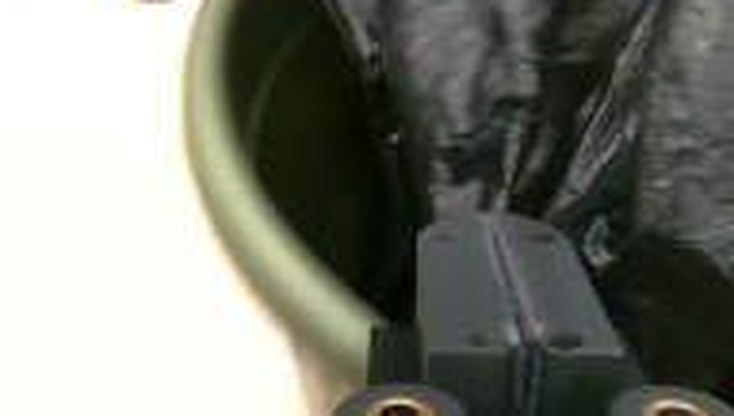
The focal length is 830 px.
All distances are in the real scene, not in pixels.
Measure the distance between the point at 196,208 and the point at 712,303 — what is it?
31.8cm

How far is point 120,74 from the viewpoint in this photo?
19.05 inches

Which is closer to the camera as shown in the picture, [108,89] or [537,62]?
[537,62]

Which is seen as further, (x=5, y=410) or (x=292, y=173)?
(x=5, y=410)

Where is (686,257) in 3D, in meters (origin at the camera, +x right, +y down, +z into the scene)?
(0.050, 0.008, 0.127)

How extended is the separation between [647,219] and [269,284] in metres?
0.06

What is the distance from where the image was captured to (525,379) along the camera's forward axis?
0.08 meters

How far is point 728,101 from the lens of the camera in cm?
13.1

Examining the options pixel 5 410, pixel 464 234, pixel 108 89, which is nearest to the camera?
pixel 464 234

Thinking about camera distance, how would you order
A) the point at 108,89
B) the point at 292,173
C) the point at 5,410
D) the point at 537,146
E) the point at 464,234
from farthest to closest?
1. the point at 108,89
2. the point at 5,410
3. the point at 292,173
4. the point at 537,146
5. the point at 464,234

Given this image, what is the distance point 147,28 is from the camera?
1.687 ft

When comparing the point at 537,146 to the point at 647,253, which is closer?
the point at 647,253

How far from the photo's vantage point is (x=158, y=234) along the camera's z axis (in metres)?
0.40

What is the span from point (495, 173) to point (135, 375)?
0.24 m

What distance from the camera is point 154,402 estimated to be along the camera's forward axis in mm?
341

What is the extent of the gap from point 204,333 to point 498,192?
23.2 cm

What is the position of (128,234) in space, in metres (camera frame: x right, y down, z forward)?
(-0.113, 0.013, 0.401)

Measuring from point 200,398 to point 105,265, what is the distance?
8.7 cm

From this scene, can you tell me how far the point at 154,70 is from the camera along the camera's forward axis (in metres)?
0.49

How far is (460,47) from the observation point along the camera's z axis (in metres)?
0.17

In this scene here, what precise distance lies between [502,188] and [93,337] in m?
0.26

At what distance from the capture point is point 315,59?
23.6 centimetres

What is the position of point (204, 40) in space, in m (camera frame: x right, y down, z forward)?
(-0.035, -0.036, 0.182)
